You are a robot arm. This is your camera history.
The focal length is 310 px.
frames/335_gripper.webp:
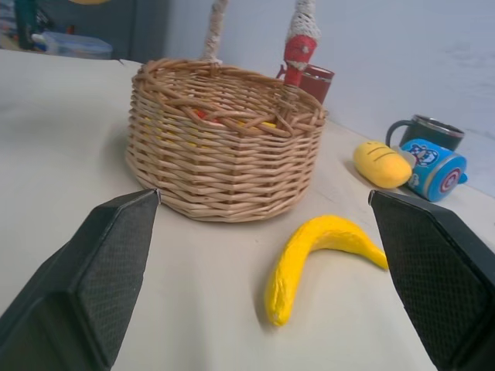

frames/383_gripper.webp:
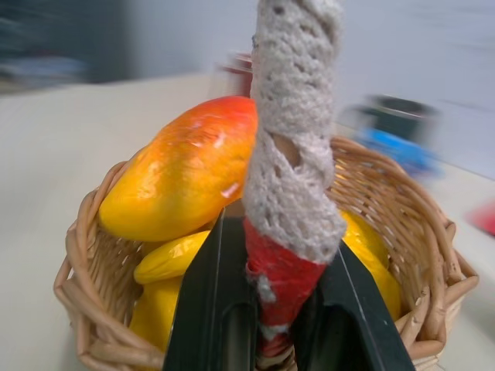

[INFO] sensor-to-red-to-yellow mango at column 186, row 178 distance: 14 cm
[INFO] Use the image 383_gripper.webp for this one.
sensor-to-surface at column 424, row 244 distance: 16 cm
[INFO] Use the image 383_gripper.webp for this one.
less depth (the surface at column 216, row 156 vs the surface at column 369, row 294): The surface at column 369, row 294
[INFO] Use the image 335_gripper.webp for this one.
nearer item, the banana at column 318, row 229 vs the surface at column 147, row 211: The surface at column 147, row 211
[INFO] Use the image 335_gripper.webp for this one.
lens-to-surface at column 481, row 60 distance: 55 cm
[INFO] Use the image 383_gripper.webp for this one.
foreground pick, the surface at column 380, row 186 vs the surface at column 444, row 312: The surface at column 444, row 312
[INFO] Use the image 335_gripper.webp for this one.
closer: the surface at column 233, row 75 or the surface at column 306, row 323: The surface at column 306, row 323
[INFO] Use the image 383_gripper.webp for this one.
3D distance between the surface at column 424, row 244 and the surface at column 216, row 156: 12 cm
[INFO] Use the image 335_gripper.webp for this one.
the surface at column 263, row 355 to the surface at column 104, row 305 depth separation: 11 cm
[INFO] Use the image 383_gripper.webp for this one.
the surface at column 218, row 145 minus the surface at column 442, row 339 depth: 4 cm
